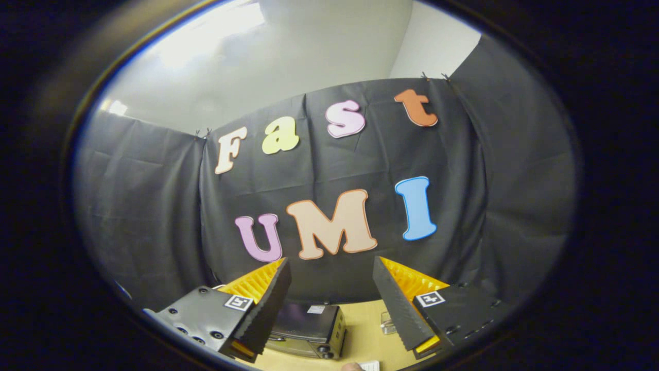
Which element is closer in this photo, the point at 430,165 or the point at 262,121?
the point at 430,165

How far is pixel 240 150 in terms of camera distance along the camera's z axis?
0.878 metres

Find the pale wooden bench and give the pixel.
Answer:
(363, 335)

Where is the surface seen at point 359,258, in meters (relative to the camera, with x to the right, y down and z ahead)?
(0.111, 0.330, 0.679)

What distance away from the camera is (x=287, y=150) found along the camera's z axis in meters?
0.797

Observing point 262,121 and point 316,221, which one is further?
point 262,121

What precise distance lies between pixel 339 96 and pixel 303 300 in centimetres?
127.4

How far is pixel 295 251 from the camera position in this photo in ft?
2.386

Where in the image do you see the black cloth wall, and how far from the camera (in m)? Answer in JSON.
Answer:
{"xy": [329, 170], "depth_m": 0.736}

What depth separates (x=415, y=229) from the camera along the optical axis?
25.63 inches

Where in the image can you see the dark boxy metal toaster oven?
(309, 330)

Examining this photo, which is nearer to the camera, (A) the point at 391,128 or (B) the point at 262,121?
(A) the point at 391,128

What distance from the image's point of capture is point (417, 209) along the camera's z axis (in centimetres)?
65.7

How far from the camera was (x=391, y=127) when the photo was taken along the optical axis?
70.7 cm

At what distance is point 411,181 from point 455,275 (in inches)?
24.79

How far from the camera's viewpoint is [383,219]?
677 mm

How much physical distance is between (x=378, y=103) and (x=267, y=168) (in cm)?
69.0

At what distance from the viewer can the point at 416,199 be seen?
2.165 feet

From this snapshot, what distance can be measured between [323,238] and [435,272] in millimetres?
576

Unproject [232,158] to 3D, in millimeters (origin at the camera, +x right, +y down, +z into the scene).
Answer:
(-615, -233, 879)
